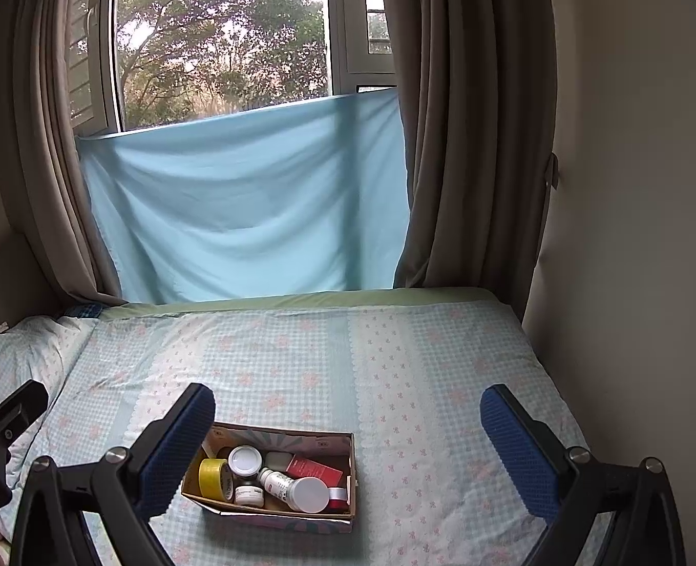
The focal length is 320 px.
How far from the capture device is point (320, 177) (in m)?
1.04

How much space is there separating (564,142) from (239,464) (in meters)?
1.19

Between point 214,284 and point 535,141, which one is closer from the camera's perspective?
point 535,141

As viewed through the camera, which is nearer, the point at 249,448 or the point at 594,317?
the point at 249,448

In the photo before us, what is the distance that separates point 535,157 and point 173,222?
1295 mm

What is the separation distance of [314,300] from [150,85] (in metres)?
1.04

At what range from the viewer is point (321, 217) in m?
1.12

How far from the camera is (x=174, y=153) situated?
94.4cm

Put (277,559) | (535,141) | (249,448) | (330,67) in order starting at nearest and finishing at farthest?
(277,559)
(249,448)
(535,141)
(330,67)

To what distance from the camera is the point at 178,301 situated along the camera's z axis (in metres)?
1.29

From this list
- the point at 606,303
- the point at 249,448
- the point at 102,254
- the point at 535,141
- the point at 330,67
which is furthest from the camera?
the point at 102,254

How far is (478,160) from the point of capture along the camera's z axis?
81.5 cm

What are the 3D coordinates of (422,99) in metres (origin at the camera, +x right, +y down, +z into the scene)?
(0.200, -0.495, 0.726)

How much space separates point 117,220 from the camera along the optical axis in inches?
41.59

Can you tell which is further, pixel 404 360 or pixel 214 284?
pixel 214 284

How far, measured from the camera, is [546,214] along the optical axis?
0.84m

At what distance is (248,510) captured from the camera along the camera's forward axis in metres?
0.41

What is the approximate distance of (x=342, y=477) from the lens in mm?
533

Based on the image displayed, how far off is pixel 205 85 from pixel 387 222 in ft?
2.81

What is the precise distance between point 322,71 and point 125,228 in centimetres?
100.5

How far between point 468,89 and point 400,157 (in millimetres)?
372

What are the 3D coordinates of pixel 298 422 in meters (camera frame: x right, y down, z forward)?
(-0.112, 0.312, 0.652)

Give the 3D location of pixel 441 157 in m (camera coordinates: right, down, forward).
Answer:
(0.259, -0.351, 0.798)
